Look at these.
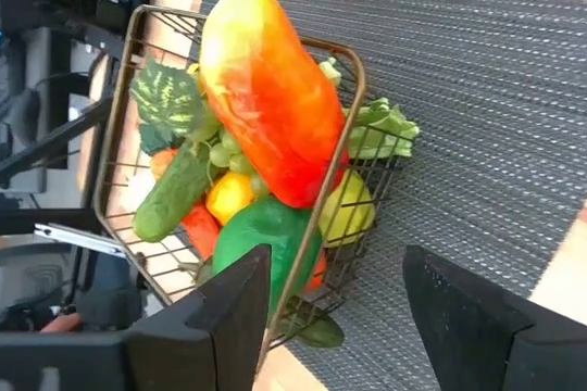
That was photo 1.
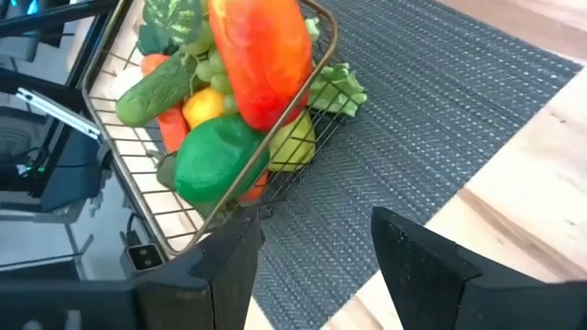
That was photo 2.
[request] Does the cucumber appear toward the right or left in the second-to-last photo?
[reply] left
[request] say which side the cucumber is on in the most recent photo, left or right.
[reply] left
